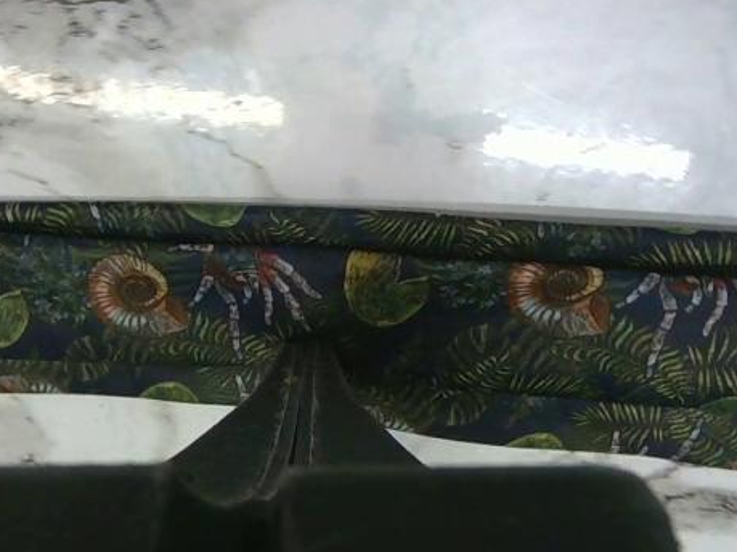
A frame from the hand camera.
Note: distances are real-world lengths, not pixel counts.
- What's the length of the vector from the spot at pixel (540, 418) to the spot at pixel (301, 358)? Round it. Reply in plain English.
- My estimate is 6 cm.
- I'd like the distance from the camera to the spot at pixel (301, 358). Round it. Reply in plain English.
- Depth: 14 cm.
- From the camera, how far is the spot at pixel (262, 424)? Round it. Reply in plain English.
- The camera is 10 cm from the spot at pixel (262, 424).
- Identify whichever of the spot at pixel (513, 170) and the spot at pixel (647, 435) lies farther from the camera. Reply in plain English.
- I'd go with the spot at pixel (647, 435).
- What's the spatial distance between the spot at pixel (647, 435) and the spot at pixel (708, 186)? Round it. Reply in plain English.
- Just about 6 cm.
